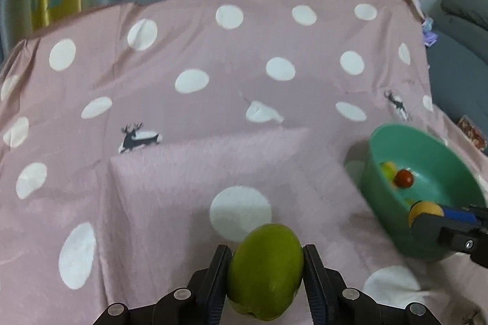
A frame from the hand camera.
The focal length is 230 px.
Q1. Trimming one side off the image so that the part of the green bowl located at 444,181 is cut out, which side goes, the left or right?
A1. right

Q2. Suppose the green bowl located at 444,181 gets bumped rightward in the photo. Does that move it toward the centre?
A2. no

